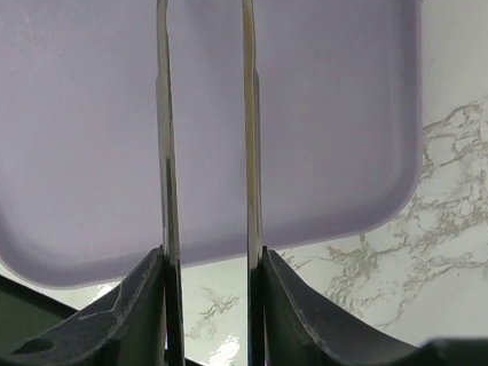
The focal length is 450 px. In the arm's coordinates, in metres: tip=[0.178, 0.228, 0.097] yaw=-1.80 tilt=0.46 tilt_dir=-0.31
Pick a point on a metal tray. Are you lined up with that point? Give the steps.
Metal tray: pixel (18, 23)
Spot straight below the gripper: (207, 171)
Offset right in the image ~ -0.081 m
Offset up in the image ~ 0.071 m
Image right, in the arm's axes = (cos(yaw), sin(yaw)) = (cos(-1.80), sin(-1.80)) = (-0.227, -0.974)
Image up, in the arm's axes = (-sin(yaw), cos(yaw)) = (0.974, -0.227)
Move = offset right * image right + offset up * image up = -0.081 * (-0.227, -0.974) + 0.071 * (0.974, -0.227) = (0.088, 0.063) m
New position = tip + move = (0.178, 0.228) + (0.088, 0.063) = (0.266, 0.291) m
Length of the move = sqrt(0.088**2 + 0.063**2) = 0.108 m
Lined up (within 0.02 m)? 0.108 >= 0.02, so no
